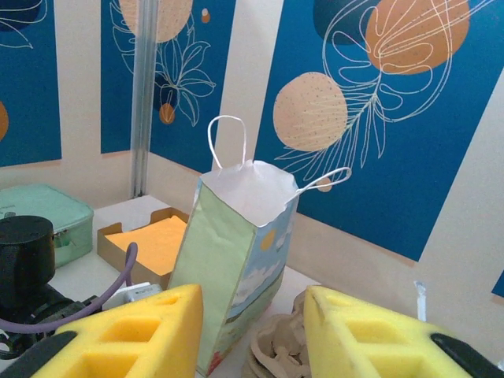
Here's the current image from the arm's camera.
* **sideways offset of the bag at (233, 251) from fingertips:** 24 millimetres left
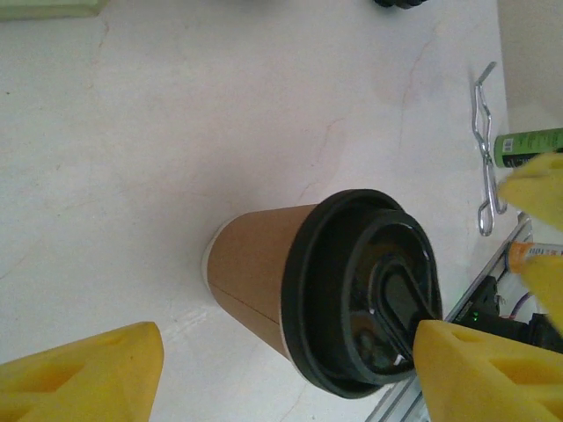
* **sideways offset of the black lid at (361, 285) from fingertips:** 28 millimetres right
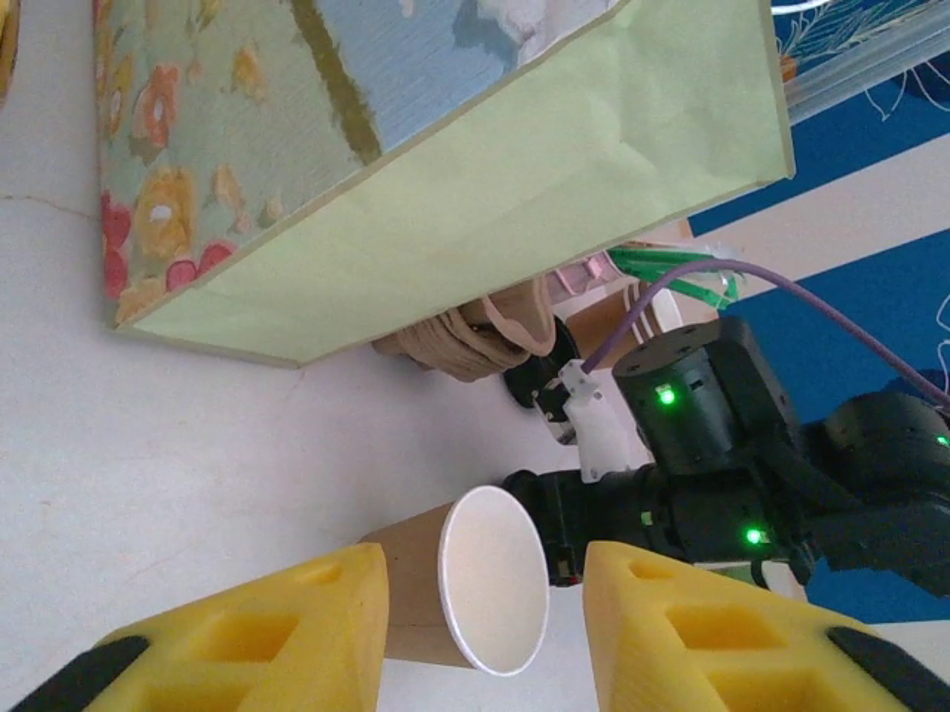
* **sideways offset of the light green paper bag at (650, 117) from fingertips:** 57 millimetres right
